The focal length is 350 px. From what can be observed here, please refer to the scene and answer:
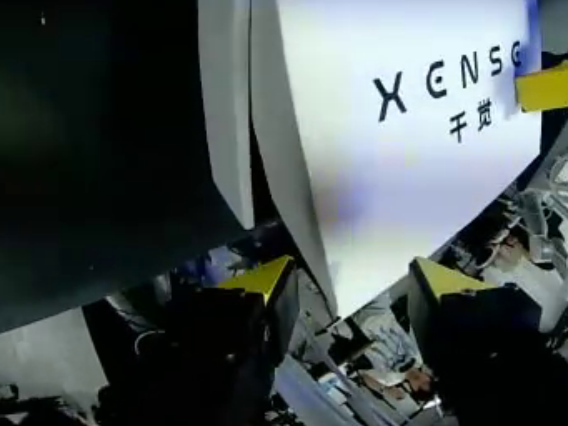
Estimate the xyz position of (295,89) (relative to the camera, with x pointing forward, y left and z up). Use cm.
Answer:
(9.4, -0.3, 3.4)

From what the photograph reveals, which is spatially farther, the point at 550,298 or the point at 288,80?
the point at 550,298

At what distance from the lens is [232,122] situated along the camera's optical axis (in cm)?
12.8

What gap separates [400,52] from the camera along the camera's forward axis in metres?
0.106

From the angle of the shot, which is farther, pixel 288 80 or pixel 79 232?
pixel 79 232

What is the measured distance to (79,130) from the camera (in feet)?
0.444

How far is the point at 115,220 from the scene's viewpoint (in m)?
0.186

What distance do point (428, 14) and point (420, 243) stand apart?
99 millimetres

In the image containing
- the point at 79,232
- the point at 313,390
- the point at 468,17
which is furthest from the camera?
the point at 313,390

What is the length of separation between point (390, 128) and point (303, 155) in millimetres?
35

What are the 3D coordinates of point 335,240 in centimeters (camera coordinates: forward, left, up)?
(12.2, -1.8, -1.0)

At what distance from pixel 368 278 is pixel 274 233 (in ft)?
3.379

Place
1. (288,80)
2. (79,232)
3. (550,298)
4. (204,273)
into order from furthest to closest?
(550,298), (204,273), (79,232), (288,80)

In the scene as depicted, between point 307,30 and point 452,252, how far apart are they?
596.8cm

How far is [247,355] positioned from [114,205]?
0.451ft

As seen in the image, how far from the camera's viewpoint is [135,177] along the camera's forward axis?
173 millimetres

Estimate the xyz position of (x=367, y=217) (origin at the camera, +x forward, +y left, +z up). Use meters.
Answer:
(0.125, -0.030, -0.002)

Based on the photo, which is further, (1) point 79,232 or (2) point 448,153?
(1) point 79,232

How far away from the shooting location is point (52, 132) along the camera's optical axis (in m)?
0.128

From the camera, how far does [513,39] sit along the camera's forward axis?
0.141 meters

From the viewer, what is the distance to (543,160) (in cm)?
109.9

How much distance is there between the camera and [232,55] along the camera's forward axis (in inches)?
4.13

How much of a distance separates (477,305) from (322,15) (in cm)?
9.1
